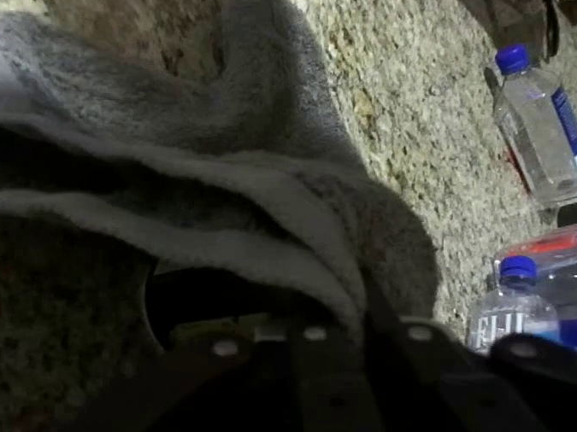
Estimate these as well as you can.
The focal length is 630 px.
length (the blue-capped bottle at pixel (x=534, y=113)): 181 mm.
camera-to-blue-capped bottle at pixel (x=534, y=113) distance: 667 mm.
